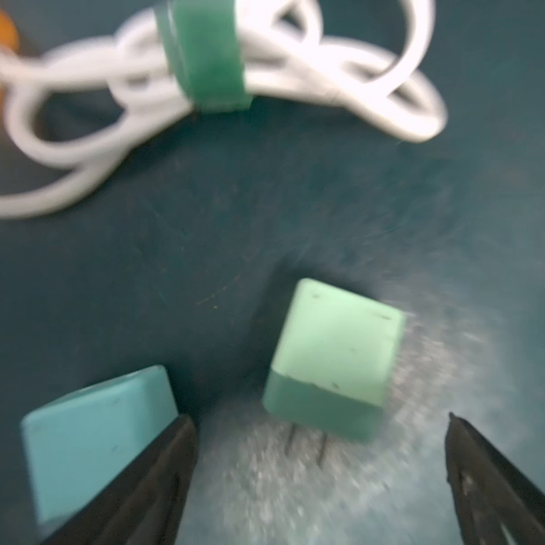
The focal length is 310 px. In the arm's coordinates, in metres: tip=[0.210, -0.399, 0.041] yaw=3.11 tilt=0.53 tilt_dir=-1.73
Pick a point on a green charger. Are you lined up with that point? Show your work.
Green charger: at (335, 359)
Going straight down, the gripper lands at: (317, 430)
Error right in the picture ≈ 0.005 m
Error up in the picture ≈ 0.022 m
Picture right, in the arm's axes = (cos(yaw), sin(yaw)) = (cos(3.11), sin(3.11)) = (-1.000, 0.032)
Picture up, in the arm's axes = (-sin(yaw), cos(yaw)) = (-0.032, -1.000)
Move = error right × picture right + error up × picture up = 0.005 × (-1.000, 0.032) + 0.022 × (-0.032, -1.000) = (-0.006, -0.022) m
Goal = tip + move = (0.210, -0.399) + (-0.006, -0.022) = (0.204, -0.421) m
Length of the move = √((-0.006)² + (-0.022)²) = 0.023 m
Lined up (within 0.02 m)? 0.023 ≥ 0.02, so no
